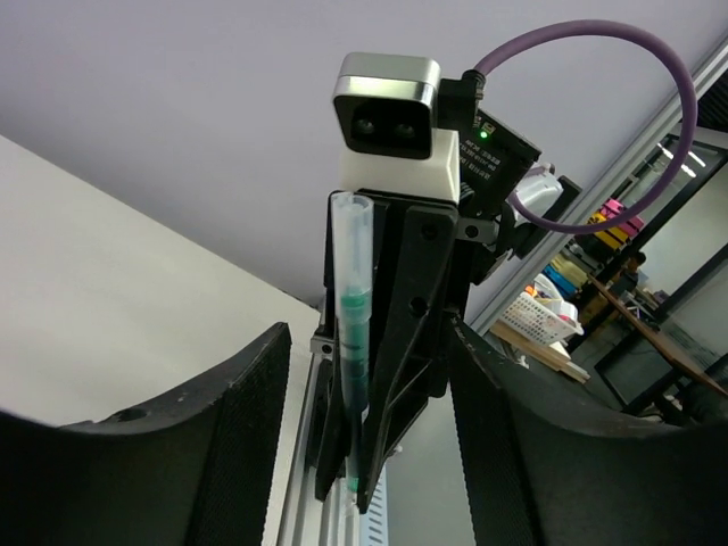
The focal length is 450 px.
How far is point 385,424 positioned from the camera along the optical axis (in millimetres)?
185

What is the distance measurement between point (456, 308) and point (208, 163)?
668 mm

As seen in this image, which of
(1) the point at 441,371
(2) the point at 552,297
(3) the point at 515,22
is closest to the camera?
(1) the point at 441,371

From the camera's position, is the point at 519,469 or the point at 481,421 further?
the point at 481,421

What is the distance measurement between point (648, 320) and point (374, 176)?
4107 millimetres

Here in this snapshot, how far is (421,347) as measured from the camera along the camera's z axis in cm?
21.4

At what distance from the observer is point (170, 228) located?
2.685 ft

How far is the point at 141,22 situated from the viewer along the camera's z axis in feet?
2.217

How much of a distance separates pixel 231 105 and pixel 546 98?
1.692 feet

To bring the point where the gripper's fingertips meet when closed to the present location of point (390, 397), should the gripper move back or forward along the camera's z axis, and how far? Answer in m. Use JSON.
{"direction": "forward", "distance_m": 0.038}

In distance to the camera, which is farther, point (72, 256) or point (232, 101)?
point (232, 101)

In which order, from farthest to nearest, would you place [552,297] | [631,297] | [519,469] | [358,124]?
[631,297], [552,297], [358,124], [519,469]

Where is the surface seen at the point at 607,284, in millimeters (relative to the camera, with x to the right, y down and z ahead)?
(2269, 93, 4236)

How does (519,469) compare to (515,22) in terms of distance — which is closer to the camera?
(519,469)

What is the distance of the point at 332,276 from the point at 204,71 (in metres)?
0.642

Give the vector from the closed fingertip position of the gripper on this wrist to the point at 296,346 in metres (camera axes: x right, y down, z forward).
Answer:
(-0.115, 0.094, 0.555)

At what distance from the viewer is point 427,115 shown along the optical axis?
176 mm

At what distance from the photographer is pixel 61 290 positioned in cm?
52.2

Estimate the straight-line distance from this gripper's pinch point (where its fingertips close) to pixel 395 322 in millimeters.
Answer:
41

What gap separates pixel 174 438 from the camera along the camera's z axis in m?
0.064

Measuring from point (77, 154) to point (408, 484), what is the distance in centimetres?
76.1

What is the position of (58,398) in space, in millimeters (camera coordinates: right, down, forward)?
(-298, 118, 421)

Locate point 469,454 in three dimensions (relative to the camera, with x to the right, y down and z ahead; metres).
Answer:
(0.025, 0.046, 0.113)

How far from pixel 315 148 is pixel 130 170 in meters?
0.328

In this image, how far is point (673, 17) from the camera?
2.210 ft

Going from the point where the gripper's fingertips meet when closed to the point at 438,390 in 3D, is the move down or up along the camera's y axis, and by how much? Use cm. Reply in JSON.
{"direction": "down", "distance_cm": 4.1}

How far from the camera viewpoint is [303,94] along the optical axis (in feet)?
2.365
